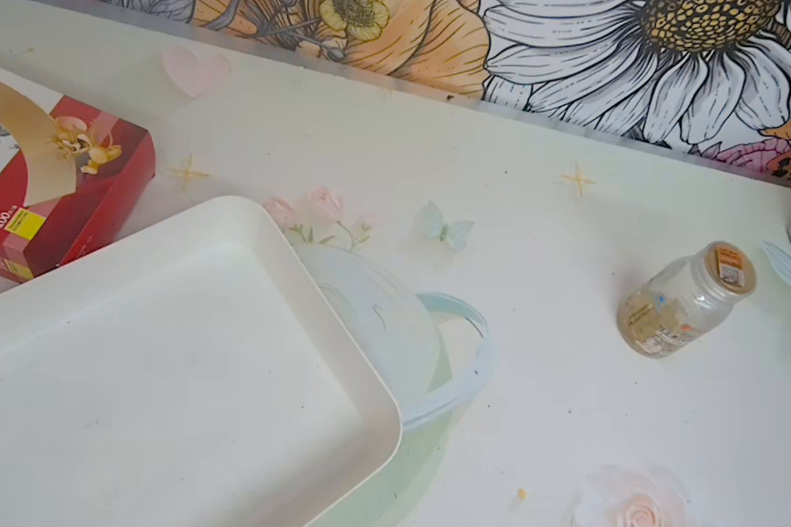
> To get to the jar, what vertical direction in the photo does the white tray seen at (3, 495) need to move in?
up
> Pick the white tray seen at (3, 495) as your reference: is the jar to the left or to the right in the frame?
right
